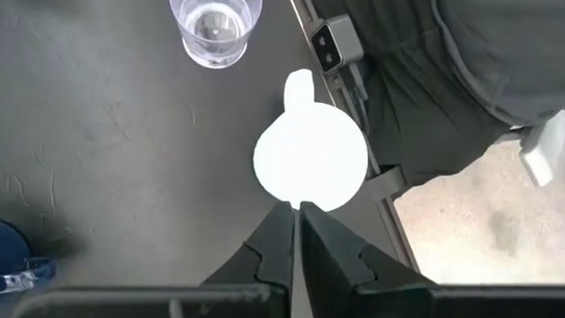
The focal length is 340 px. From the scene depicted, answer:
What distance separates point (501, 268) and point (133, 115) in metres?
1.558

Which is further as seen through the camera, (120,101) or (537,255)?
(537,255)

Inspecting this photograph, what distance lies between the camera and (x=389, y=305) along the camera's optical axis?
1.84 inches

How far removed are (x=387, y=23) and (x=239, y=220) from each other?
0.517 m

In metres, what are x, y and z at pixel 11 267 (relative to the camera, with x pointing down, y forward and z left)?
(0.091, 0.268, 0.227)

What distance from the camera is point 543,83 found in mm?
599

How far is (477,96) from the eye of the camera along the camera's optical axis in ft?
2.175

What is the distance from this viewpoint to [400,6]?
2.152 ft

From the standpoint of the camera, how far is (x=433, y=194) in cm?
132.1

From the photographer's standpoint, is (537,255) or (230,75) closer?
(230,75)

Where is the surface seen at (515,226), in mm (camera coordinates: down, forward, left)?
(275, 1409, -952)

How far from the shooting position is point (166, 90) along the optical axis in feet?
1.107

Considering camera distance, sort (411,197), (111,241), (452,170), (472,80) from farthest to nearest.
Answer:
1. (411,197)
2. (452,170)
3. (472,80)
4. (111,241)

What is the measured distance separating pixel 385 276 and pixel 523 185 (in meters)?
1.675

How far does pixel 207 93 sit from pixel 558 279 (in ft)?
5.746

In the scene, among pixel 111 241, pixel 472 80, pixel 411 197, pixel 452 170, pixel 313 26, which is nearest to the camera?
pixel 111 241

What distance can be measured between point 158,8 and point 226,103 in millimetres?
119

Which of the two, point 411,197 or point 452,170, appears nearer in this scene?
point 452,170

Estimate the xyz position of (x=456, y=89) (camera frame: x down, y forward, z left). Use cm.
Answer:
(-13.6, 67.8, -34.2)

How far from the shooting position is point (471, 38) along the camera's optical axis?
2.037 feet

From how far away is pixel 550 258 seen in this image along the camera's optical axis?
1445 mm

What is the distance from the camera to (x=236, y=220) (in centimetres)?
35.1

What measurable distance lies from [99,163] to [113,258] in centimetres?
9.5
